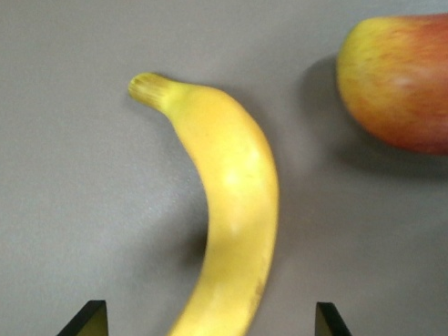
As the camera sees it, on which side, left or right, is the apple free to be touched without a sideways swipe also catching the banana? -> right
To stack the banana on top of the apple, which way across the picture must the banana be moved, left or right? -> right
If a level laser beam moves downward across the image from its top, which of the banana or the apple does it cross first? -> the apple
